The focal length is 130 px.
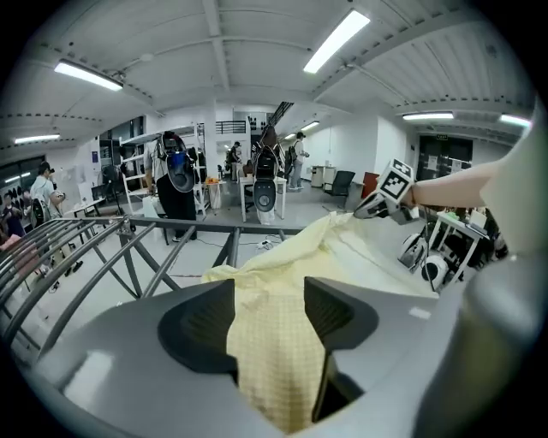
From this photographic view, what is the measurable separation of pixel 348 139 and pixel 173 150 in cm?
410.2

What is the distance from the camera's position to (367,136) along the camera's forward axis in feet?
7.934

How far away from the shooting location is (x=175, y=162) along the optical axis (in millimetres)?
1157

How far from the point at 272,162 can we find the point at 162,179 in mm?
1351

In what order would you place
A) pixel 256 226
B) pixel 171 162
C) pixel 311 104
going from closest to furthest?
pixel 256 226, pixel 171 162, pixel 311 104

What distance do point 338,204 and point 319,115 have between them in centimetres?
318.8

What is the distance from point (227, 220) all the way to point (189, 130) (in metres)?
2.010

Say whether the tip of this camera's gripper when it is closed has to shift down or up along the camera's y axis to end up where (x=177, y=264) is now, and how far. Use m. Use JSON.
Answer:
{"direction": "down", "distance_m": 0.519}

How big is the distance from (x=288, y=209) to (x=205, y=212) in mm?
1854

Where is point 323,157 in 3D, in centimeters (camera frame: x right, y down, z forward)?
(196.7, -210.9, 431.4)

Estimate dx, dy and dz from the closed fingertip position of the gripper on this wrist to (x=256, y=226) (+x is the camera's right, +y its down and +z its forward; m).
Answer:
(-0.040, -0.026, 0.204)

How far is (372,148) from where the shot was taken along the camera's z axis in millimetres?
2374

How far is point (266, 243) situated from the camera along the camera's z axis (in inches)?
65.36

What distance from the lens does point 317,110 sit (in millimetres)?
3350

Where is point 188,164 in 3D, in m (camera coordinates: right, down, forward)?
(-0.921, -0.578, 1.283)

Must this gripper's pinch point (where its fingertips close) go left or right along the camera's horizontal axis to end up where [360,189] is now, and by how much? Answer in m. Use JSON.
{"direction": "right", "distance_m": 2.191}

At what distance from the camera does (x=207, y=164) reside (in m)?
2.642

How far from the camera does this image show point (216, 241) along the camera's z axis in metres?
1.721

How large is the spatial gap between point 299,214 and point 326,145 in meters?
3.136

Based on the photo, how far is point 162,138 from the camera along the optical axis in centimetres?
103.0

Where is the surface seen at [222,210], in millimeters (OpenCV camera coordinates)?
(-1085, -99, 2862)

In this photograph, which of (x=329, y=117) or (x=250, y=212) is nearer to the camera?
(x=250, y=212)

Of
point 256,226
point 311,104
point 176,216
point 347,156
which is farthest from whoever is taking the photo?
point 347,156

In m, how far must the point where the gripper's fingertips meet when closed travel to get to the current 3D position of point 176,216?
1.753

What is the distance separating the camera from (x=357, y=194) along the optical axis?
9.113ft

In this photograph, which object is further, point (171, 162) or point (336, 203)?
point (336, 203)

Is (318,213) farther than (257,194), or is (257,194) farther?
(318,213)
